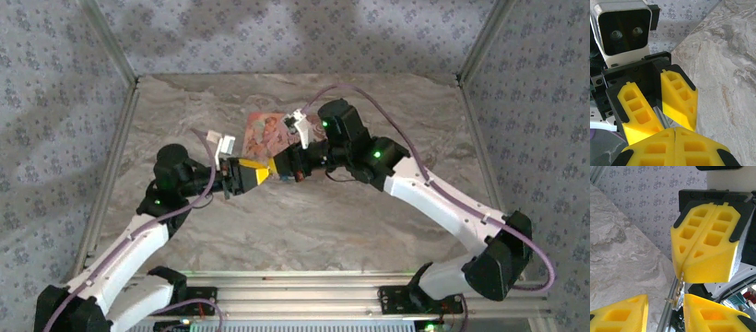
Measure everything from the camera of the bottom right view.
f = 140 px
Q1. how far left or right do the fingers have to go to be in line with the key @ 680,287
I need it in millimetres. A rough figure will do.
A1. 10 mm to the right

